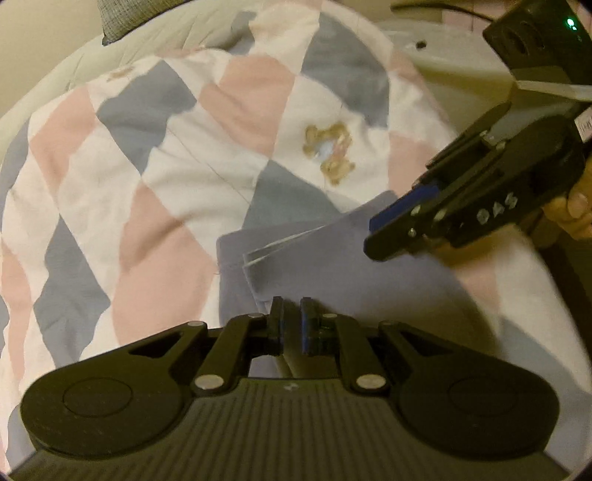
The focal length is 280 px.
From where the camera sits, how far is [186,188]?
234 mm

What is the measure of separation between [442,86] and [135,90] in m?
0.607

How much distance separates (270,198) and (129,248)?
0.482 feet

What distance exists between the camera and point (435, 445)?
1.38 inches

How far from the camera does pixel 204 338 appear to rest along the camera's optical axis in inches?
3.34

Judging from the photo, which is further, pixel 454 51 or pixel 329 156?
pixel 454 51

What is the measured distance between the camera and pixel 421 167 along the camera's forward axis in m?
0.225

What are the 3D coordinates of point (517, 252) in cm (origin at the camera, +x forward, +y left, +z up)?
(17.2, -18.9, -1.3)

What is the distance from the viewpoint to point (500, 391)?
0.149 ft

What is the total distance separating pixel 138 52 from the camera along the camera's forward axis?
508mm

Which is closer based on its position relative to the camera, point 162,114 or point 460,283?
point 460,283

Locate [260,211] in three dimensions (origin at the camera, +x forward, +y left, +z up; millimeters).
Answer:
(226, 26, 21)

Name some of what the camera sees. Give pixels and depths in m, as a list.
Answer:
- bear (329, 155): 0.257 m
- quilt (155, 178): 0.238 m
- cloth (333, 274): 0.177 m

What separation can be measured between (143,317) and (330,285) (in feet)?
0.534

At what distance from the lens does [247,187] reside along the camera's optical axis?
233mm

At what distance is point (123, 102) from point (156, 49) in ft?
1.395

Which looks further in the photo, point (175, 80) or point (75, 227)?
point (175, 80)

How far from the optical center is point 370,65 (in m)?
0.285
